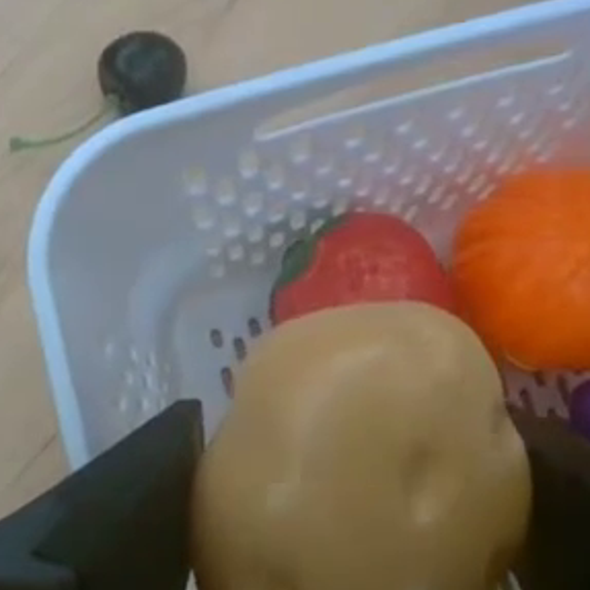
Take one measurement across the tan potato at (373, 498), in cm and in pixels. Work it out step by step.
True size ≈ 4.3 cm
Endpoints: (192, 498), (529, 498)
Size in pixels = 529 − 192 = 337 px
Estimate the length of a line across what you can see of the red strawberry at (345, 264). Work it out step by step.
True size ≈ 3.7 cm
Endpoints: (283, 270), (438, 257)
Size in pixels = √((438 − 283)² + (270 − 257)²) = 156 px
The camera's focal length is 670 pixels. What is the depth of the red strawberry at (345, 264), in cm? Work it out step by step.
Distance from the camera = focal length × true size / size in pixels = 670 × 3.7 / 156 = 15.9 cm
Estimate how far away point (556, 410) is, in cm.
18.0
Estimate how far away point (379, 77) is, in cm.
11.7
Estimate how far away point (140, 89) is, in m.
0.19
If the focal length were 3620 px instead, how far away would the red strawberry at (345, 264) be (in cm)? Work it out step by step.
Distance from the camera = focal length × true size / size in pixels = 3620 × 3.7 / 156 = 85.9 cm
